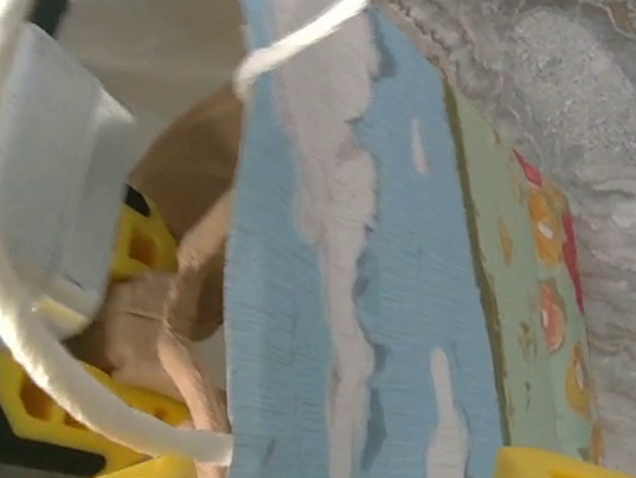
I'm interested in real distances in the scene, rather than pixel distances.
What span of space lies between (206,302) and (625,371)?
0.244 m

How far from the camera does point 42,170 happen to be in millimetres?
88

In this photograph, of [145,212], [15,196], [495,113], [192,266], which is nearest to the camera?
[15,196]

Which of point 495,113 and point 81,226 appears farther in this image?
point 495,113

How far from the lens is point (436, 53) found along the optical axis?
1.450 ft

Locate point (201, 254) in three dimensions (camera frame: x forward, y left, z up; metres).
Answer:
(0.153, 0.027, -0.004)

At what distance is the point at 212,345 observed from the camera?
0.154 m

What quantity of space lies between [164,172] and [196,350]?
0.287ft

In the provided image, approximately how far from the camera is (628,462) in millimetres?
305

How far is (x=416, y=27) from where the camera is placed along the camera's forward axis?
1.510ft

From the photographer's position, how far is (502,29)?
415 mm

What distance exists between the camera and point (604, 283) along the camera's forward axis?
0.333 meters

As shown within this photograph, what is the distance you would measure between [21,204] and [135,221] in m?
0.100

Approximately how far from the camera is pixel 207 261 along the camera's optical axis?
0.503 ft

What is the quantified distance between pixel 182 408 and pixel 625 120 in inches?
11.39

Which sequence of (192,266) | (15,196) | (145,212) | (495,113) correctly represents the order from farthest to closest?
(495,113)
(145,212)
(192,266)
(15,196)

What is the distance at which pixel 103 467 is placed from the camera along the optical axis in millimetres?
156

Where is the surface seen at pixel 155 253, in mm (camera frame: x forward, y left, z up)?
(187, 46, -4)

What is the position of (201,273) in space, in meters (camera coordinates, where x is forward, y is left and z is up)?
(0.153, 0.027, -0.008)

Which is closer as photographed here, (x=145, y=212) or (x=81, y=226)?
(x=81, y=226)

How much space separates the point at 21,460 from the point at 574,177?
31.0 cm

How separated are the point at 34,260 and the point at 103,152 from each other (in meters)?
0.023
